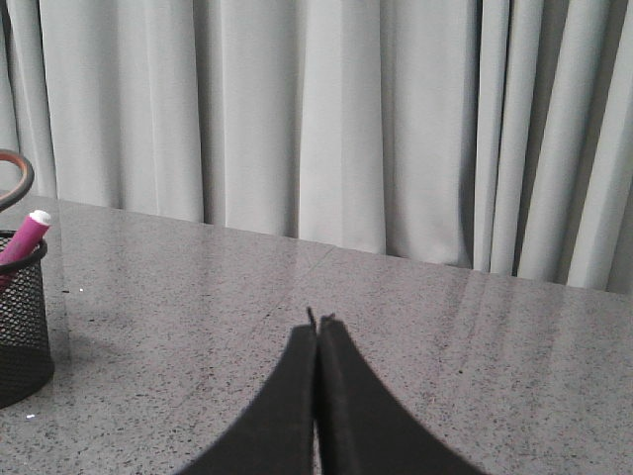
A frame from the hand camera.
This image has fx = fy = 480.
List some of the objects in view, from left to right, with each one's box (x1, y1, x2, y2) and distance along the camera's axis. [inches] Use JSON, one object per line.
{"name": "white curtain", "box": [0, 0, 633, 293], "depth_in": 23.0}
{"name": "black mesh pen holder", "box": [0, 231, 54, 408], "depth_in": 12.9}
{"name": "pink marker", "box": [0, 210, 51, 265], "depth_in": 12.8}
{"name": "scissors", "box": [0, 149, 35, 212], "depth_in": 14.8}

